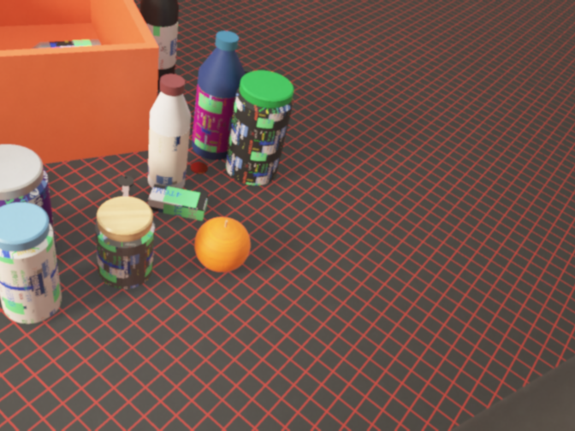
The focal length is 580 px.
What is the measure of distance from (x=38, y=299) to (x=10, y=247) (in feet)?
0.275

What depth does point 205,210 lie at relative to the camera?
2.607 feet

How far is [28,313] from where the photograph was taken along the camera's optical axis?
0.602 meters

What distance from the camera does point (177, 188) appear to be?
2.571 ft

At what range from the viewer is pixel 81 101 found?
75.7cm

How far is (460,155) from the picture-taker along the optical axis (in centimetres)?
101.0

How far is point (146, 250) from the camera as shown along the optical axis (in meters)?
0.645

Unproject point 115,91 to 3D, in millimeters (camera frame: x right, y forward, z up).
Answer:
(-230, 769, 166)

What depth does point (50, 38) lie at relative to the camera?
3.355 feet

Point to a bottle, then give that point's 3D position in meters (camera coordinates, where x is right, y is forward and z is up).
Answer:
(168,134), at (-0.152, 0.735, 0.103)

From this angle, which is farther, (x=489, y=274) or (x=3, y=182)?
(x=489, y=274)

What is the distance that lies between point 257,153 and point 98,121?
222 mm

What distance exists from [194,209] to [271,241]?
0.365 feet

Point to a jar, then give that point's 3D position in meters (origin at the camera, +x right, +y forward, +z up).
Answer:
[24,262], at (-0.252, 0.548, -0.045)

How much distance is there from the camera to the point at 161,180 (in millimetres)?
789

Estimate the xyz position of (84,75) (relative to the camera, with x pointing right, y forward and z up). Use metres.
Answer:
(-0.260, 0.733, 0.179)

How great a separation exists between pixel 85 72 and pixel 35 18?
1.334 feet

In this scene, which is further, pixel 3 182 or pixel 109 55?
pixel 109 55

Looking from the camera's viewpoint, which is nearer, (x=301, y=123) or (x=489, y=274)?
(x=489, y=274)
